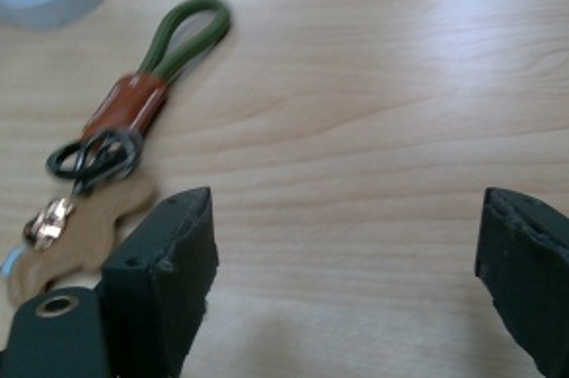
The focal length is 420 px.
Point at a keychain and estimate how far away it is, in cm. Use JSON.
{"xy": [69, 244], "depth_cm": 14.1}
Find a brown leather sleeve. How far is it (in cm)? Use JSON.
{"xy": [131, 106], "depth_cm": 17.0}
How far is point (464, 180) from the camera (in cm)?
13.6
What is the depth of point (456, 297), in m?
0.115
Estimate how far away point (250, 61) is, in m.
0.191
